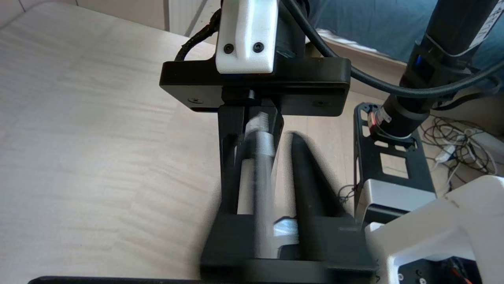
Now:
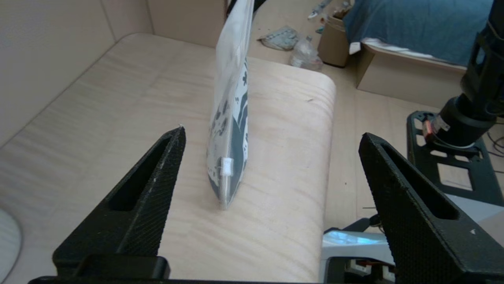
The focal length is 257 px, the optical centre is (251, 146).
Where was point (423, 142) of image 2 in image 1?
[368, 133]
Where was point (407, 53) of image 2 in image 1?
[355, 46]
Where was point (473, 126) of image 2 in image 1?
[410, 118]
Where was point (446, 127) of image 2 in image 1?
[388, 119]
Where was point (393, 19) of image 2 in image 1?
[343, 12]
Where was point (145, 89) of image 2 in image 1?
[64, 71]
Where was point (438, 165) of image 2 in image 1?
[381, 154]
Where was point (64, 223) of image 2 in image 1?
out of view
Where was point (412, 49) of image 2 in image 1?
[359, 43]
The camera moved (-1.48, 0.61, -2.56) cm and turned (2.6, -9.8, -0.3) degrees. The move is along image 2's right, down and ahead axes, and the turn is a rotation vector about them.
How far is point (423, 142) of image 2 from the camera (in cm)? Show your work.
In image 1: (368, 133)
Lens distortion: small
Without the rotation = (368, 133) rotated by (-2.6, 9.8, 0.3) degrees = (426, 145)
Parallax in x = 426 - 423 = 3 px, too small to triangulate
Depth by eye ≈ 55.3 cm
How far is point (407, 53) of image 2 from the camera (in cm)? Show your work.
In image 1: (355, 46)
Lens distortion: small
Without the rotation = (355, 46) rotated by (-2.6, 9.8, 0.3) degrees = (409, 52)
Parallax in x = 409 - 407 = 2 px, too small to triangulate
Depth by eye ≈ 122.3 cm
